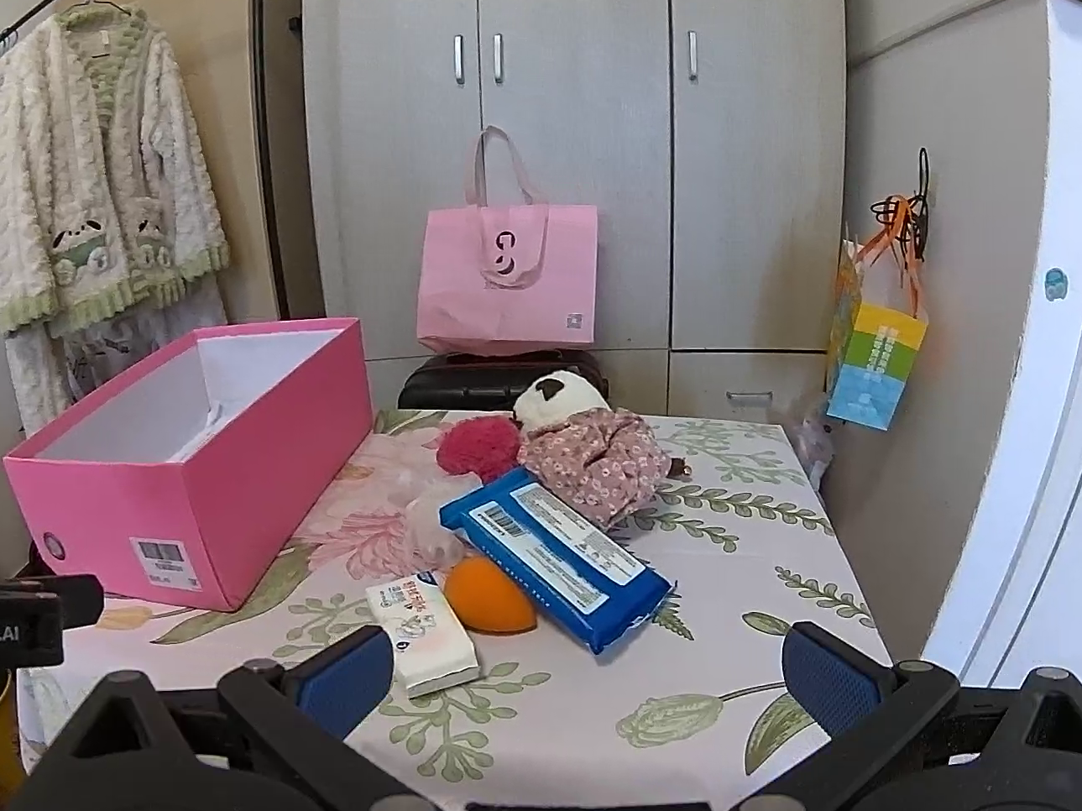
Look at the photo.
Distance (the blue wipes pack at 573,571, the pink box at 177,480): 235 millimetres.
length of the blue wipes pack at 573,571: 126 millimetres.
